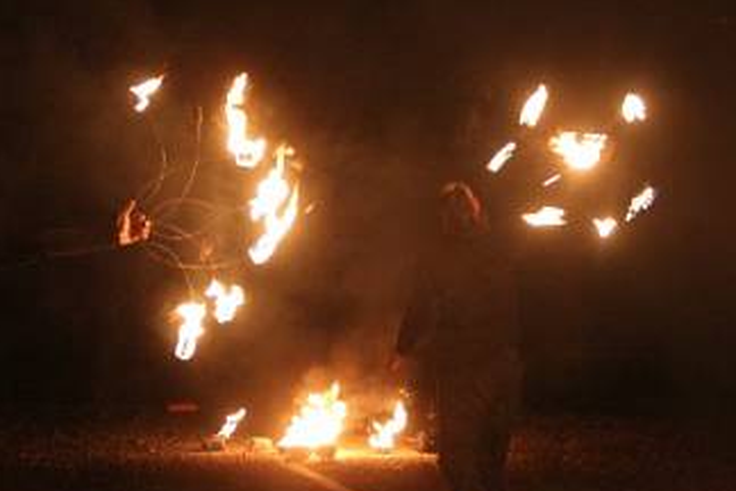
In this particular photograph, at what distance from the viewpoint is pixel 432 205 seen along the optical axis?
2177 centimetres

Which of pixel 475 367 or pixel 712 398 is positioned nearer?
pixel 475 367

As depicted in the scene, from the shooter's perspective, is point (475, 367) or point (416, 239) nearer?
point (475, 367)

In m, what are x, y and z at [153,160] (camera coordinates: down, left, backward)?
(-1.15, 2.88, -25.19)

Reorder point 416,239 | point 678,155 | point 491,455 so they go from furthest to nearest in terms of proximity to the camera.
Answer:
1. point 678,155
2. point 416,239
3. point 491,455

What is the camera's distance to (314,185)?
21542 mm

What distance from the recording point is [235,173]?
2074 centimetres

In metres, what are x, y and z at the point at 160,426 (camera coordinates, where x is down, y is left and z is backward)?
(1.84, 2.12, -19.07)

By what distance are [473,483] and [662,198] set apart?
58.0 feet

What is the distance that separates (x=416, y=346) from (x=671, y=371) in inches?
612

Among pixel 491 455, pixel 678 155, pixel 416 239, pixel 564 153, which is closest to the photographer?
pixel 491 455

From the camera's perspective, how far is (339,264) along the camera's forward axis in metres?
21.2

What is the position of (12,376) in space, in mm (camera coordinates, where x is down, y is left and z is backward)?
(1754, 4763, -25174)

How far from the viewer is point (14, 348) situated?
86.4ft

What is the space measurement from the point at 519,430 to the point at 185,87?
6.11 metres

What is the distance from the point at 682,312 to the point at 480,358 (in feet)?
57.5

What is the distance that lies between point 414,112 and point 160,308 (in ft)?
18.4

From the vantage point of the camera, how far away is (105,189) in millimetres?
25056

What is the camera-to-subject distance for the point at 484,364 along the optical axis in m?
10.3

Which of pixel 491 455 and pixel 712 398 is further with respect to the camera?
pixel 712 398

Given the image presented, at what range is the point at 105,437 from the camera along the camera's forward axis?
706 inches

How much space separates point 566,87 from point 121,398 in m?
6.89

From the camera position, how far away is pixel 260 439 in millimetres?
17443
